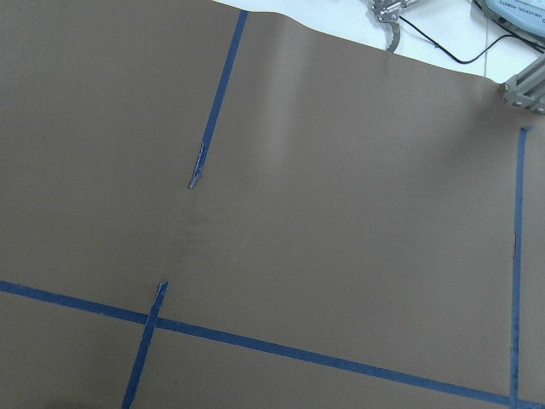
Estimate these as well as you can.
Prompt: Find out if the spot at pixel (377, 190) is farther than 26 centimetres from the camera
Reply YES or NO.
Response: YES.

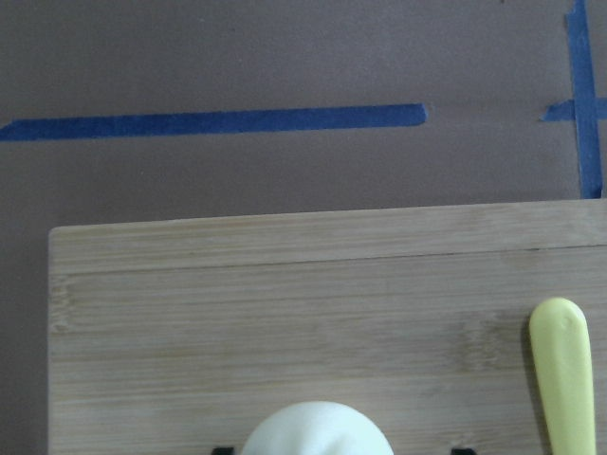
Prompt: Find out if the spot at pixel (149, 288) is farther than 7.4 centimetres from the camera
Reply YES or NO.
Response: YES.

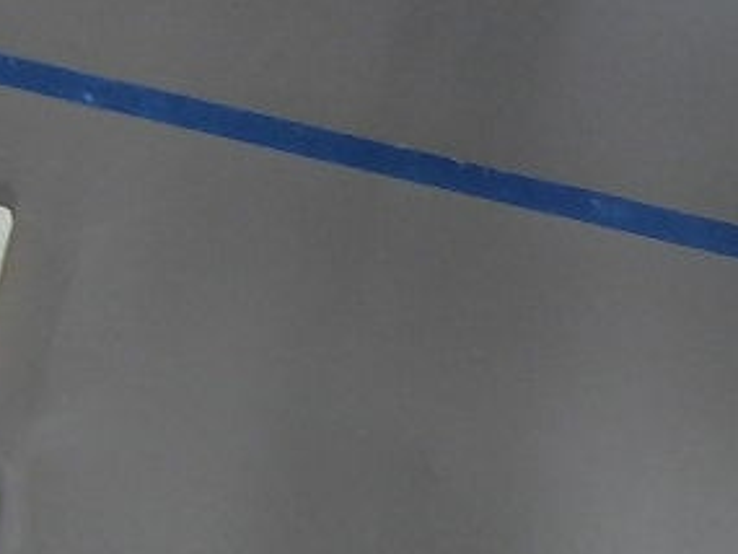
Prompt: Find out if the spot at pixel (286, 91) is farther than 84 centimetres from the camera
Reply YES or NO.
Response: NO.

